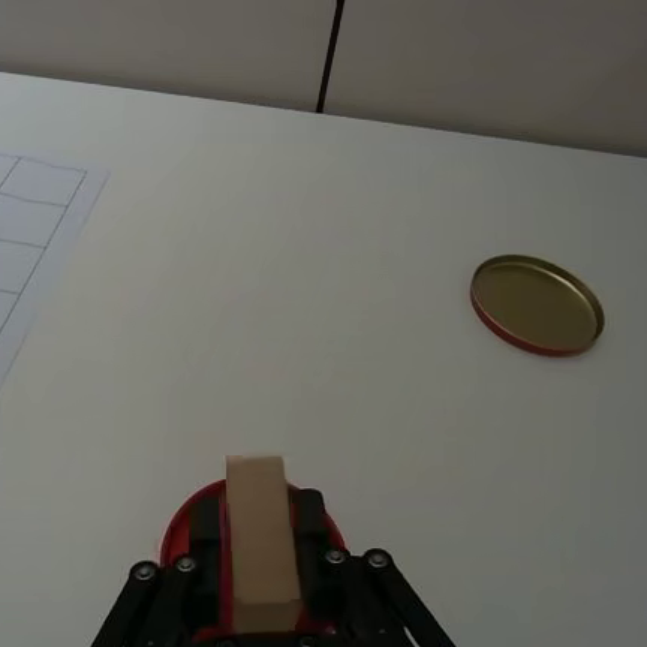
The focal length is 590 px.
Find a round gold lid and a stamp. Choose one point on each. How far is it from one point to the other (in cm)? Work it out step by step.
Round gold lid: pixel (538, 304), depth: about 30.2 cm
Stamp: pixel (255, 494), depth: about 17.0 cm
Gap across the image: about 16.4 cm
Depth gap = 30.2 - 17.0 = 13.2 cm
Straight-line distance = sqrt(gap across the image^2 + depth gap^2) = sqrt(16.4^2 + 13.2^2) = 21.1 cm
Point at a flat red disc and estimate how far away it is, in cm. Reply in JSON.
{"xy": [174, 524], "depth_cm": 21.1}
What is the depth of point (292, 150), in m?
0.359
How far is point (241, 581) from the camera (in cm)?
15.6
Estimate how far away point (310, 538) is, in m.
0.162
